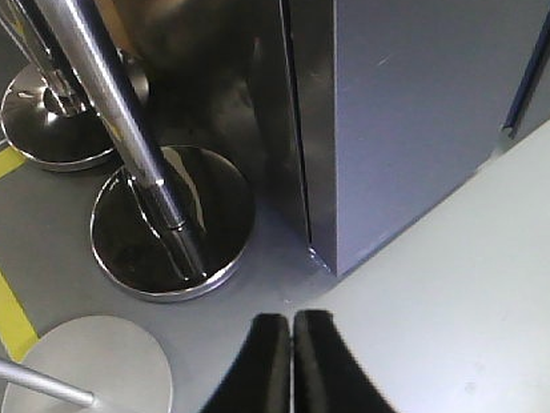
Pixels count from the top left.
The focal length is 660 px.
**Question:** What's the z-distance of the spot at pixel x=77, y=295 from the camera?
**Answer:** about 1.21 m

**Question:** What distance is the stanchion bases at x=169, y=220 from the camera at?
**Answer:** about 1.17 m

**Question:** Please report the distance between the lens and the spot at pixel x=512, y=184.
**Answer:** about 1.21 m

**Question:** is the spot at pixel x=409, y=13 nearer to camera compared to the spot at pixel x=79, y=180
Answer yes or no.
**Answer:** yes

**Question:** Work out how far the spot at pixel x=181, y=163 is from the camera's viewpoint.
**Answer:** about 1.25 m

